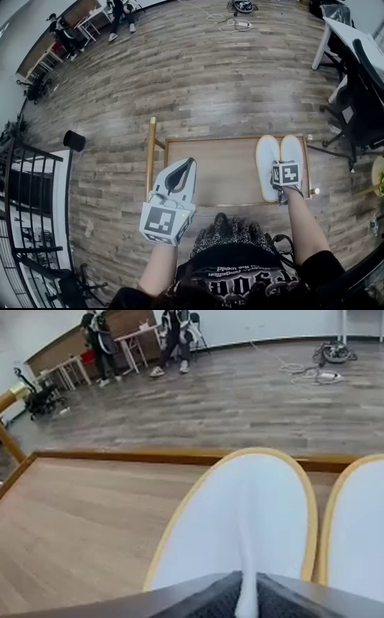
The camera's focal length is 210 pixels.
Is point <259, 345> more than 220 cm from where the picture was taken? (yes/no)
Yes
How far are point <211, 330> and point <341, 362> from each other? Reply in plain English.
The straight-line distance between point <211, 330> and point <341, 362> is 255 cm.
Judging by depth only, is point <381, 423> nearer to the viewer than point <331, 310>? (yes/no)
Yes
